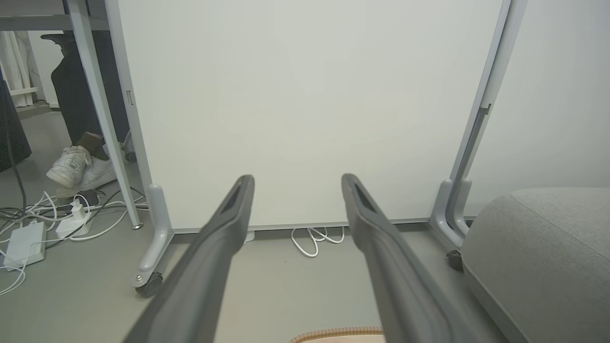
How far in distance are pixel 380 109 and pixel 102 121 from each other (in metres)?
0.87

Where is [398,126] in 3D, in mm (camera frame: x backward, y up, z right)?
(-709, 112, 280)

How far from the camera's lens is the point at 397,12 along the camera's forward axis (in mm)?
583

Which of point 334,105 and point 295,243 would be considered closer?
point 334,105

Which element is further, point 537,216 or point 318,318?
point 318,318

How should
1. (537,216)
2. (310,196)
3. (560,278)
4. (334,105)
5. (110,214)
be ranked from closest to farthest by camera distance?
(560,278) < (537,216) < (334,105) < (310,196) < (110,214)

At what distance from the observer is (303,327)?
22.28 inches

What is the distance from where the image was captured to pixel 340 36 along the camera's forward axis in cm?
59.1

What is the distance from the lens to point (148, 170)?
67.2cm

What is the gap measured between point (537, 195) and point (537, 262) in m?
0.17

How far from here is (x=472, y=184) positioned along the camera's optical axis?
844 millimetres

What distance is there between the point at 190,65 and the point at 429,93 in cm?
65.9

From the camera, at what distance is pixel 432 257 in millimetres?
800

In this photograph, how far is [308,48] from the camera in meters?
0.59

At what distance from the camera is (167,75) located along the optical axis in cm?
57.8

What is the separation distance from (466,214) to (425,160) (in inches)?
13.51

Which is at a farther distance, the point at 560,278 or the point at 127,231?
the point at 127,231

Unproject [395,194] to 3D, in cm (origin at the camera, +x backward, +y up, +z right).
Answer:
(-81.3, -10.9, 31.3)

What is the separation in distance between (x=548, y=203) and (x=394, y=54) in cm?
49.6

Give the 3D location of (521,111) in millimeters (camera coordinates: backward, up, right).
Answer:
(-737, 169, 701)

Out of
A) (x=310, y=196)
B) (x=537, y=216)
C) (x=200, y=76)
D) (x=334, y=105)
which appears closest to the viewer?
(x=537, y=216)

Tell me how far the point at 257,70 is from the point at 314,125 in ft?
0.69

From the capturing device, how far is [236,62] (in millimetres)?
586
